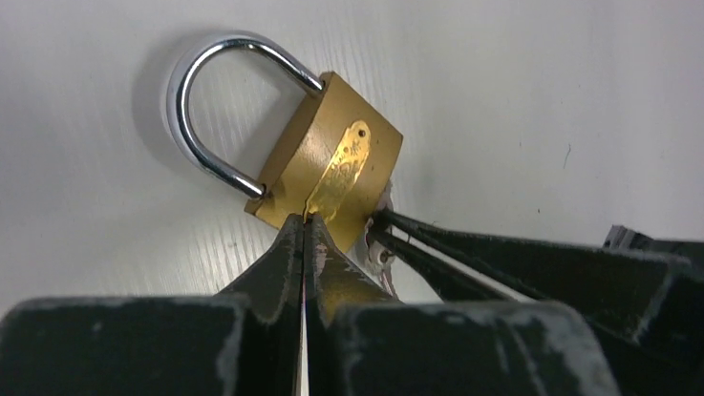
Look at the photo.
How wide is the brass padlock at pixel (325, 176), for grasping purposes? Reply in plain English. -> 5.6cm wide.
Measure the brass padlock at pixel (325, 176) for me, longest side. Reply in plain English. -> 9.7cm end to end.
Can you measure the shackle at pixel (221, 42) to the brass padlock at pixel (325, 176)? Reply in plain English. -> Estimated: 6.4cm.
